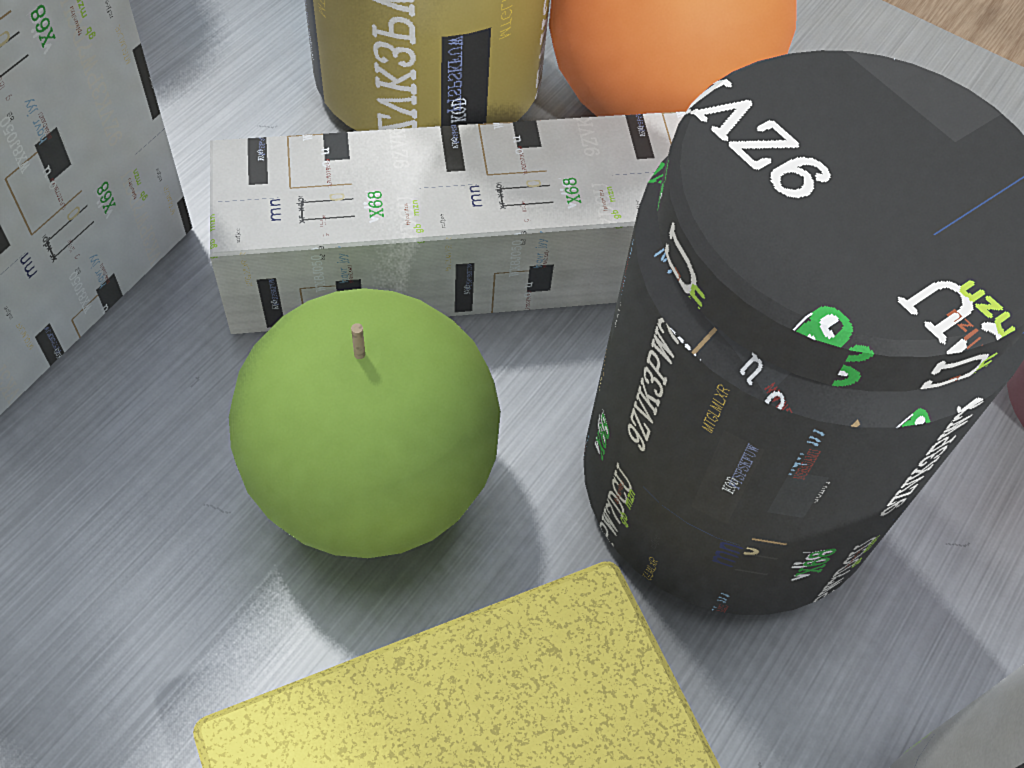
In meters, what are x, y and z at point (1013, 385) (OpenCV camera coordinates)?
(0.143, 0.000, 0.323)

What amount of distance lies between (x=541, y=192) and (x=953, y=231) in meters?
0.132

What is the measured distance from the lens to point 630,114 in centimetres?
34.2

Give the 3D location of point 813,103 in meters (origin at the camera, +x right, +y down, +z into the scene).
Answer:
(0.057, -0.053, 0.216)

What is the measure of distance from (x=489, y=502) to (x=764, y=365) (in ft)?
0.377

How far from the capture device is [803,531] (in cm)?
23.9

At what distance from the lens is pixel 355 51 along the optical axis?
33.0cm

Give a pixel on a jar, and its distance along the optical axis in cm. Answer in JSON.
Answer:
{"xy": [804, 324], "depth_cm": 18.9}

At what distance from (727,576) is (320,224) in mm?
138

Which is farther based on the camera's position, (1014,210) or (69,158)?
(69,158)

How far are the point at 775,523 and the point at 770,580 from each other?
3.0cm

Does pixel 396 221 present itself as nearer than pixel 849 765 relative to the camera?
No

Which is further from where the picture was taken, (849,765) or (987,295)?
(849,765)

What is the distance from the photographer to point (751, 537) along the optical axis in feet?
0.800

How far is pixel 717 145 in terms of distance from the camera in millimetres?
208

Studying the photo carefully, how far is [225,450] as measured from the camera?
303 mm

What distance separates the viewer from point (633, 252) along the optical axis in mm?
224

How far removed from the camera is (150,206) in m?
0.317
